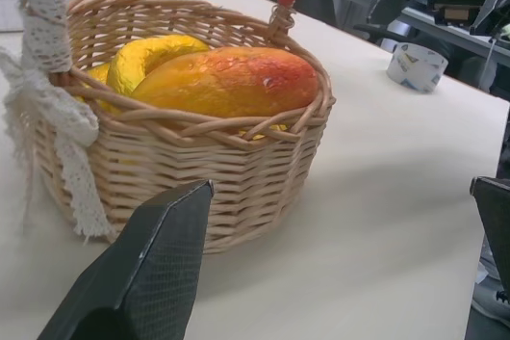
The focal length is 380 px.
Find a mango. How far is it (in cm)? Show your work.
Pixel: (229, 82)
Edge pixels: (140, 82), (318, 82)
Span in pixels = 318 − 140 = 178 px
True span ≈ 10.3 cm
Distance from the camera = focal length × true span / span in pixels = 380 × 10.3 / 178 = 22.0 cm
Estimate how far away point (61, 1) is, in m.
0.16
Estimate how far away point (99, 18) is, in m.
0.27
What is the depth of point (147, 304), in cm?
6.1
